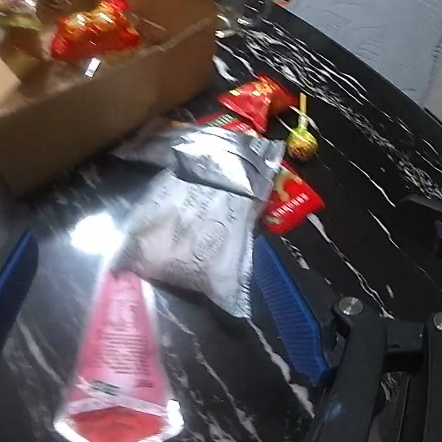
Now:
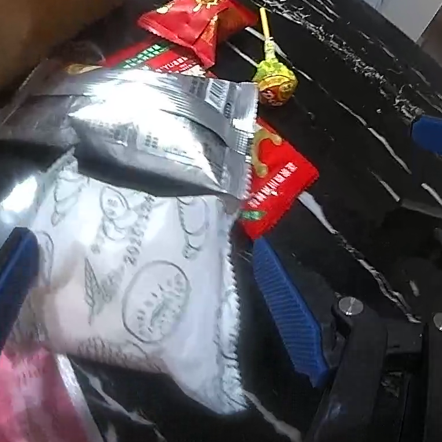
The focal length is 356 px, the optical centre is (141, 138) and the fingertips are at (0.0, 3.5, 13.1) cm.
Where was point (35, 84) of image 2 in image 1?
[150, 130]
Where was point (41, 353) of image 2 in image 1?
[135, 276]
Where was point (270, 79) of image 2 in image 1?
[298, 142]
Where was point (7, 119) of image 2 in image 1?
[133, 148]
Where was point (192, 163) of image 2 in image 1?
[239, 181]
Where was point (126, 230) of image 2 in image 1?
[199, 202]
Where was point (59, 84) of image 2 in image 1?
[166, 131]
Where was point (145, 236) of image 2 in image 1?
[209, 206]
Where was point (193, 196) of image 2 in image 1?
[237, 194]
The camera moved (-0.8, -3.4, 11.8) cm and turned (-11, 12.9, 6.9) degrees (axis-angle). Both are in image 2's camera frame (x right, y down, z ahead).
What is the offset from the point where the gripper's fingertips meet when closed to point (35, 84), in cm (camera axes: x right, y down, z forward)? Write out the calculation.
Same point in image 1: (150, 130)
Lens distortion: too large to triangulate
Estimated depth ≈ 19.0 cm
Right of the camera ≈ -5.9 cm
Down from the camera ≈ -3.0 cm
From the fingertips = (right, down, depth) − fingertips = (-5.9, -3.0, 19.0) − (0.0, 3.5, 13.1) = (-5.9, -6.5, 5.9) cm
Would the fingertips close on that exact spot? no
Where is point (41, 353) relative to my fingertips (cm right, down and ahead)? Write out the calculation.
Same point in image 1: (135, 276)
Lens distortion: too large to triangulate
Estimated depth ≈ 12.0 cm
Right of the camera ≈ -4.0 cm
Down from the camera ≈ 8.6 cm
From the fingertips = (right, down, depth) − fingertips = (-4.0, 8.6, 12.0) − (0.0, 3.5, 13.1) = (-4.0, 5.1, -1.1) cm
Would the fingertips close on that exact spot? no
